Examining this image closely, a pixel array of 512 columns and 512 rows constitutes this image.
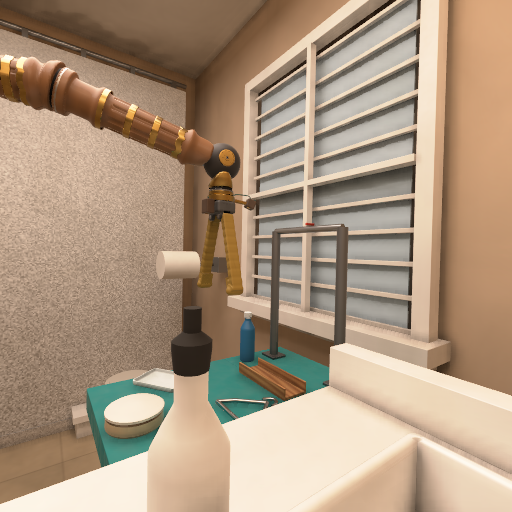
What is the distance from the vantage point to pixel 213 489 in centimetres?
24.2

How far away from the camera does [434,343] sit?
901 millimetres

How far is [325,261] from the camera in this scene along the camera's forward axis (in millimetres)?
1276

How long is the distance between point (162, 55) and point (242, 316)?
1.991m

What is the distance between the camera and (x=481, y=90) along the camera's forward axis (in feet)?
2.838

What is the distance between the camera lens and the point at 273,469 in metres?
0.421

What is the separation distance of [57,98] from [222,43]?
1878mm

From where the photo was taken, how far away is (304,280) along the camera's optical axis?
1.319 metres

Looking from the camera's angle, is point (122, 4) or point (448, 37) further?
point (122, 4)

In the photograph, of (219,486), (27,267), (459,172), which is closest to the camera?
(219,486)

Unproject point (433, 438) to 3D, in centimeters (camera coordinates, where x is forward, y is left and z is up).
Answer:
(50.0, -29.7, -30.5)

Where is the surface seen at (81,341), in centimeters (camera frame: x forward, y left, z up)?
(191.0, 111.4, -54.6)

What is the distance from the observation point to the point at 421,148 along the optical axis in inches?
36.36

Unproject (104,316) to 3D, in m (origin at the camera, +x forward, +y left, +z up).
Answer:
(1.984, 1.005, -0.401)

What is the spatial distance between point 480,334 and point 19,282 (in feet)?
7.174

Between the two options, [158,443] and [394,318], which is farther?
[394,318]

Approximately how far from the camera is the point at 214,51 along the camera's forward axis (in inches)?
85.01

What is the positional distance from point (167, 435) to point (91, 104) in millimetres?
657

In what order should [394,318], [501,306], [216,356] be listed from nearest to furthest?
[501,306], [394,318], [216,356]

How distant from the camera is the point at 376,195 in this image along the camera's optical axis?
1108 millimetres

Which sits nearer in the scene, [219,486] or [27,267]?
[219,486]

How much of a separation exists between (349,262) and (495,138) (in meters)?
0.576

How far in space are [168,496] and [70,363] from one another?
2036mm
